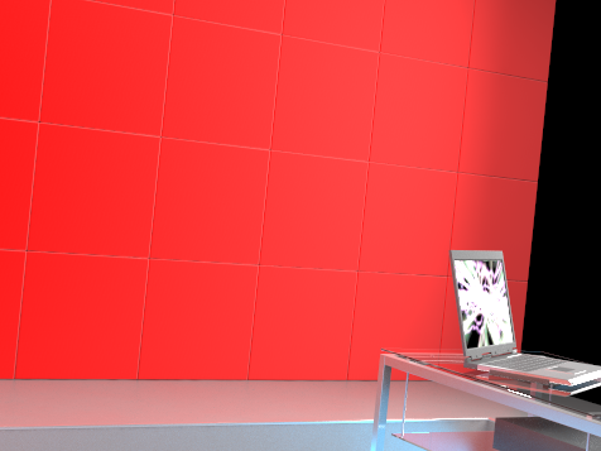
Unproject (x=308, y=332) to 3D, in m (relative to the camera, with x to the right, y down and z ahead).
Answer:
(0.04, 0.48, 4.99)

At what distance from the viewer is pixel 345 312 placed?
5.07 meters

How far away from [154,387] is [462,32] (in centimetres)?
220

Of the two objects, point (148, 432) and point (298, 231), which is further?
point (298, 231)

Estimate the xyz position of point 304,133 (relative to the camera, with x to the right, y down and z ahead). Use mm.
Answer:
(21, -405, 4909)

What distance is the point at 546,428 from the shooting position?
105 inches

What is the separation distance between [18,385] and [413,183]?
2001mm

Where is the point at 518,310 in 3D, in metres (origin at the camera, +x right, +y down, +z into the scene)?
(1.08, 0.42, 5.54)

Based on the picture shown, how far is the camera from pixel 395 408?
14.8 feet

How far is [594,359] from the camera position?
5101 millimetres

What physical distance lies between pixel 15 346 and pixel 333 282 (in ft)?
4.66

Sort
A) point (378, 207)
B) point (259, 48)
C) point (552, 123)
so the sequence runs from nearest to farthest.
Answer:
1. point (259, 48)
2. point (378, 207)
3. point (552, 123)

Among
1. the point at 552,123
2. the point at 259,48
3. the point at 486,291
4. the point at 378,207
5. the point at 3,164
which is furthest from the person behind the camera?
the point at 552,123

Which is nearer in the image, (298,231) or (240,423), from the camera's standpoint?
(240,423)

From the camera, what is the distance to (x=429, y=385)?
5.17m

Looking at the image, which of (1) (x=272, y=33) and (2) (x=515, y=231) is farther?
(2) (x=515, y=231)

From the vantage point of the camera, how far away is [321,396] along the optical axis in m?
4.65

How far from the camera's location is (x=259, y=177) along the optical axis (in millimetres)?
4820

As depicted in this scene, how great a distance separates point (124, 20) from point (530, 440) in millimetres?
2596

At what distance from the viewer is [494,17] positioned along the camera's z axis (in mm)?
5347

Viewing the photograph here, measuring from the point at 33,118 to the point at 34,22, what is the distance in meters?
0.37

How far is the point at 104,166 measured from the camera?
4.50 m

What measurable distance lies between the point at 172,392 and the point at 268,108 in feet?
4.18
